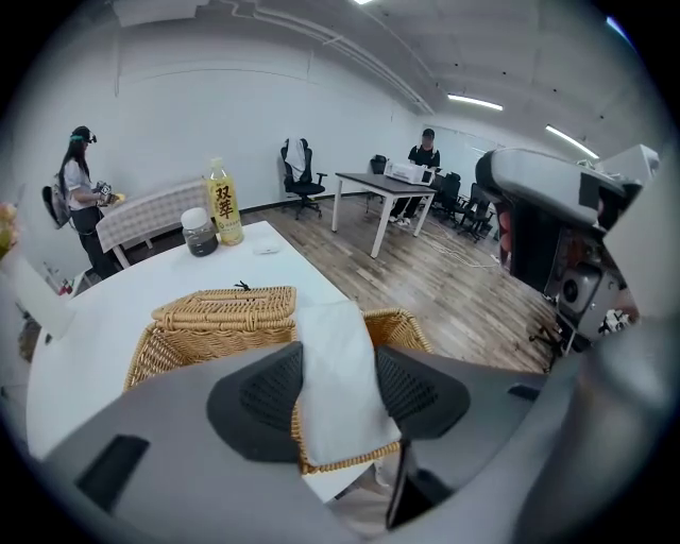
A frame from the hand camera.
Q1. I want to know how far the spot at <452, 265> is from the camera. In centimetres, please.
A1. Somewhere near 184.3 cm.

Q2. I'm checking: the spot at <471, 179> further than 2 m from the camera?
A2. yes

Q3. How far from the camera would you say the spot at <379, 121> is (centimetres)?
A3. 266.7 cm from the camera.

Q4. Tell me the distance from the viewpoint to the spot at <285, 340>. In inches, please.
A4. About 6.0 in.

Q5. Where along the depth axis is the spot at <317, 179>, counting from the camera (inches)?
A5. I'd say 104.6 in.

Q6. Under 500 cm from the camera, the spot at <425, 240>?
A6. yes

